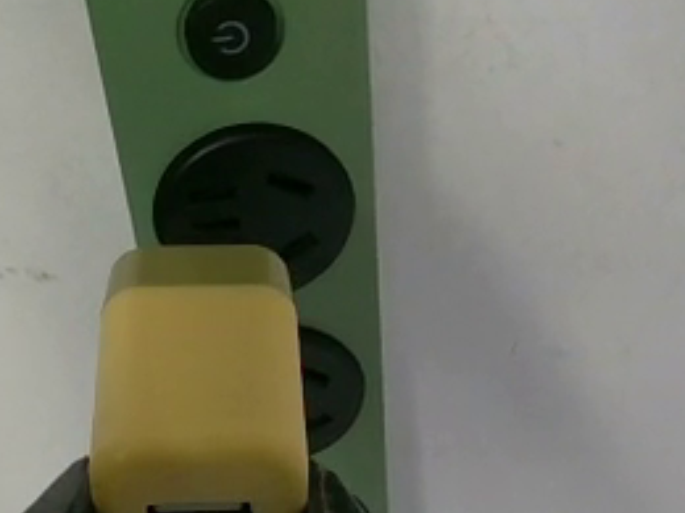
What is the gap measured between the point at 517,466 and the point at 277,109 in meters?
0.148

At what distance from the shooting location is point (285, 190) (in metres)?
0.191

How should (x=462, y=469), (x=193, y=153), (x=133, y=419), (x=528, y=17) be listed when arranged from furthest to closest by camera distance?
(x=462, y=469)
(x=528, y=17)
(x=193, y=153)
(x=133, y=419)

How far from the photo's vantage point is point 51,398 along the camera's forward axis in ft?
0.827

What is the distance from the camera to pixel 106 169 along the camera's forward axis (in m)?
0.218

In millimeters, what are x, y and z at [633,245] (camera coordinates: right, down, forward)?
(67, -2, 248)

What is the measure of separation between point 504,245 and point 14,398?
12.5 centimetres

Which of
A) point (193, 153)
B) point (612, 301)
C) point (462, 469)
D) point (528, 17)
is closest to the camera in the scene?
point (193, 153)

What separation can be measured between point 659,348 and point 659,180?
0.051 meters

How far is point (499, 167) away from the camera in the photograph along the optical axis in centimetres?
23.1

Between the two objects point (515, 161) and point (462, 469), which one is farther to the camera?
point (462, 469)

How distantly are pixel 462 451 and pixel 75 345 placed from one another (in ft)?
0.356

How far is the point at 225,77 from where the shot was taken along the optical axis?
178mm

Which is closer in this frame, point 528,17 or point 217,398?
point 217,398

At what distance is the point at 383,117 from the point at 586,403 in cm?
10.4

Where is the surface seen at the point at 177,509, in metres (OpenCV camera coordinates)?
(-0.020, 0.031, 0.125)

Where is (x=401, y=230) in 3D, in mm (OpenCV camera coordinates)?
(13, -6, 237)

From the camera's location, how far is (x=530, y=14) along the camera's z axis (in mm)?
211

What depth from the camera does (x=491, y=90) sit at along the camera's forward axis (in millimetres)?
220

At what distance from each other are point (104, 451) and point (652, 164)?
15.5cm

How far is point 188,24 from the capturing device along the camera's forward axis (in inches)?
6.75

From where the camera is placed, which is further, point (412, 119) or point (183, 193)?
point (412, 119)

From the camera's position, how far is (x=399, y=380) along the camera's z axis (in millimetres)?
264
